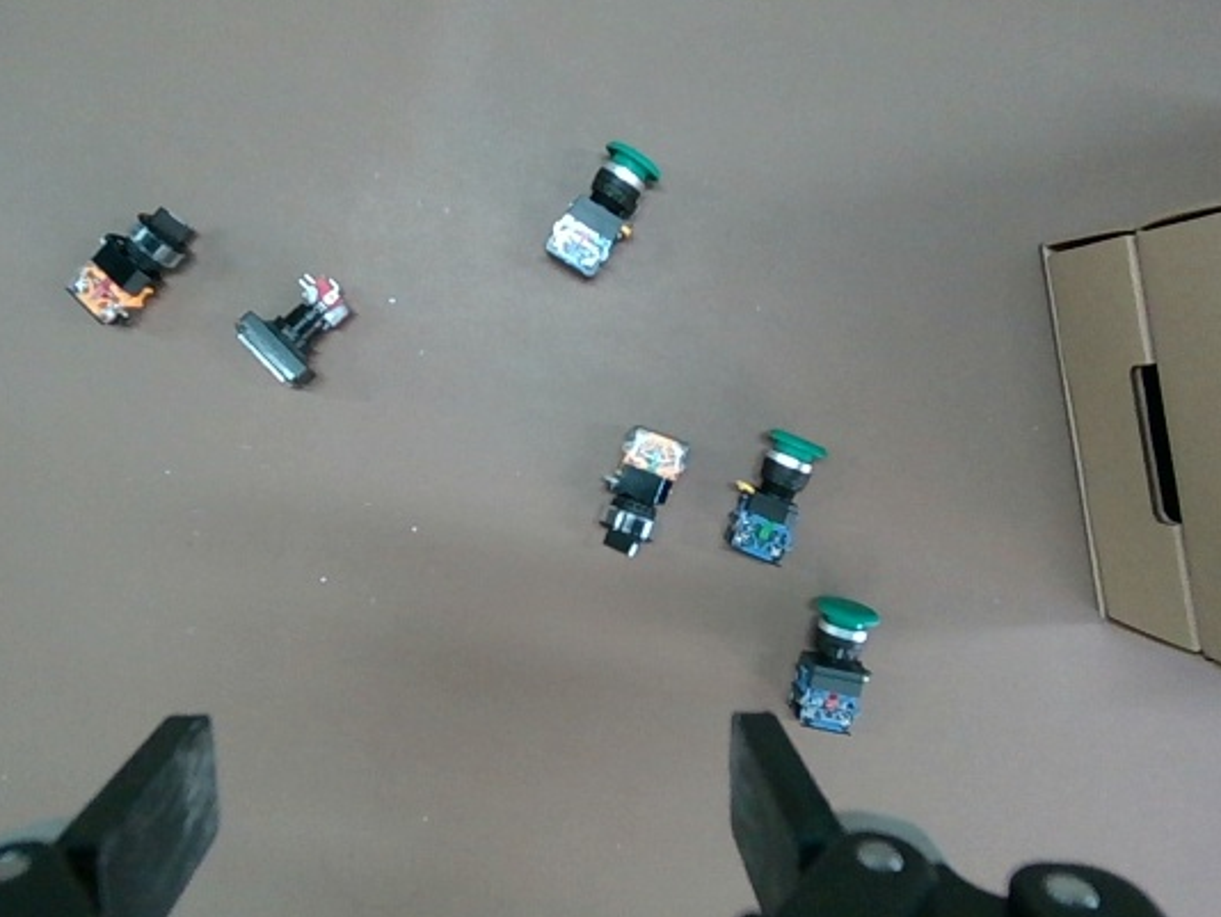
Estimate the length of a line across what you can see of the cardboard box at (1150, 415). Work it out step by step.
Physical span ≈ 23.0 cm
Edges: (1150, 227), (1150, 632)
Span in the image = 632 − 227 = 405 px
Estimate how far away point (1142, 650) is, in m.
0.55
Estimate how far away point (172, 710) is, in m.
0.57
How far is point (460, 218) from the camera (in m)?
0.55
